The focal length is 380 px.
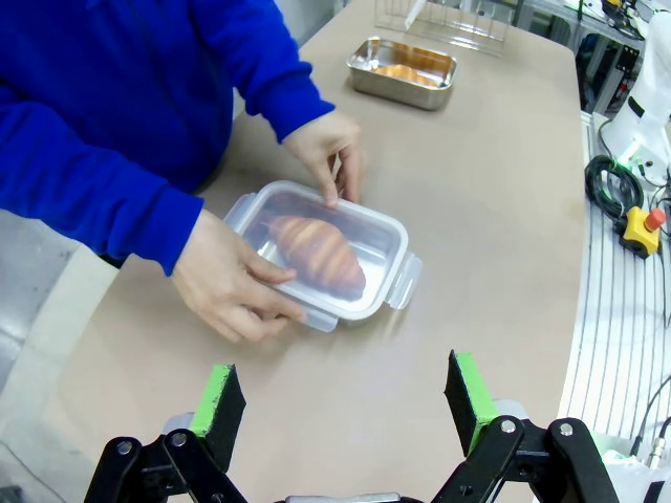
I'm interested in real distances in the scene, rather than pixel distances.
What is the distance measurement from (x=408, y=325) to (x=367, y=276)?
0.247 ft

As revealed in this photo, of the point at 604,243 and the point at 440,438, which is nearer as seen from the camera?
the point at 440,438

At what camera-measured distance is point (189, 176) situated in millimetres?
517

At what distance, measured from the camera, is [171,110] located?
1.414 feet

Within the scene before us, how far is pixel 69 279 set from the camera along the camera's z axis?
4.832ft

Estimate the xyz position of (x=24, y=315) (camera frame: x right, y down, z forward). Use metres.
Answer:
(-1.491, 0.282, 1.377)

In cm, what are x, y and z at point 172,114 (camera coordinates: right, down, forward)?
(-21.0, -18.3, 43.7)

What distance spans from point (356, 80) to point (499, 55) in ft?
1.23

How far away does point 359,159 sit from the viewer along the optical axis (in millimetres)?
438

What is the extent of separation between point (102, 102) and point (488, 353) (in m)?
0.54

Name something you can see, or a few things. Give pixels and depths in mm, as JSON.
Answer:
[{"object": "lidded container", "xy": [333, 250], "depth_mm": 410}]

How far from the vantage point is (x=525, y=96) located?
643 mm

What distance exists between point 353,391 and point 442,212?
26.9 cm

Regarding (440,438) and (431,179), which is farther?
(431,179)

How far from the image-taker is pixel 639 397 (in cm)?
48.2

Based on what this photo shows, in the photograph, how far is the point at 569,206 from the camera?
0.51 m

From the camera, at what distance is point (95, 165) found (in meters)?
0.31

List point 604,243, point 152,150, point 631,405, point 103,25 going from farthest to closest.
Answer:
point 604,243 → point 631,405 → point 152,150 → point 103,25
